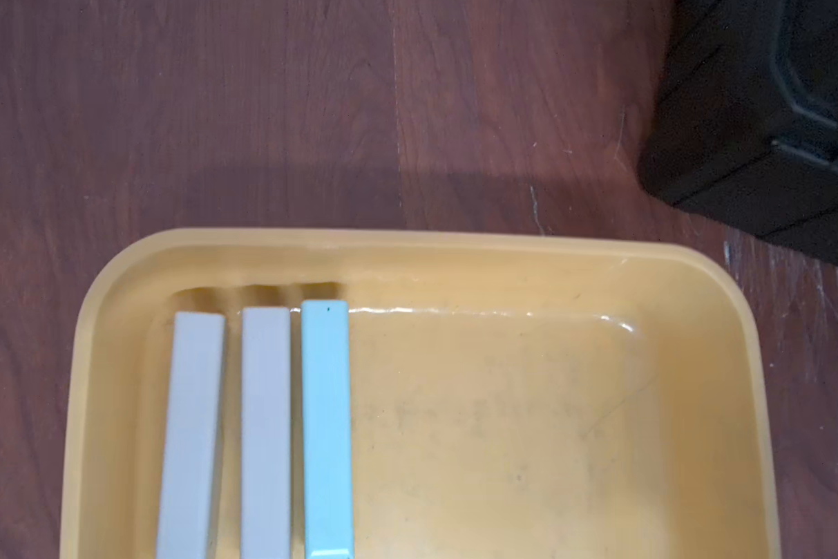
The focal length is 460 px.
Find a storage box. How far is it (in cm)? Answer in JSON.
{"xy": [743, 433], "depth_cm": 25.7}
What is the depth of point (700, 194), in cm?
31.1
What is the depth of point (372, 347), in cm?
29.9
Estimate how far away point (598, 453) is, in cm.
30.8
